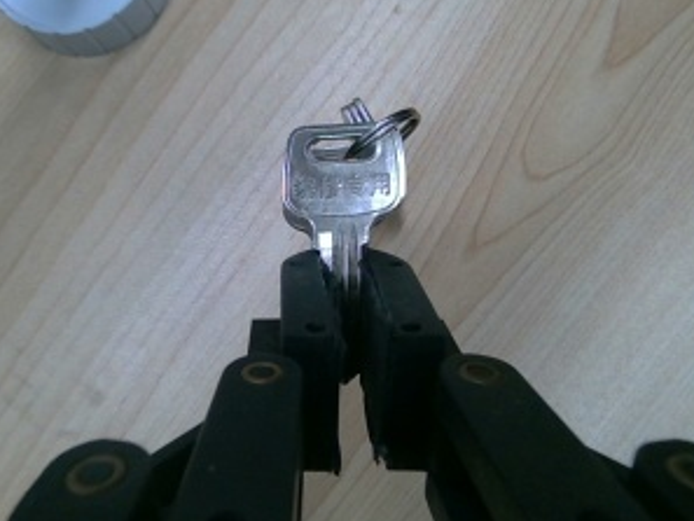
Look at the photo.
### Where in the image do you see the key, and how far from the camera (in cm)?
column 344, row 188, 10.5 cm

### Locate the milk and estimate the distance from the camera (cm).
no milk in view

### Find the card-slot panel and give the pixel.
card-slot panel not visible

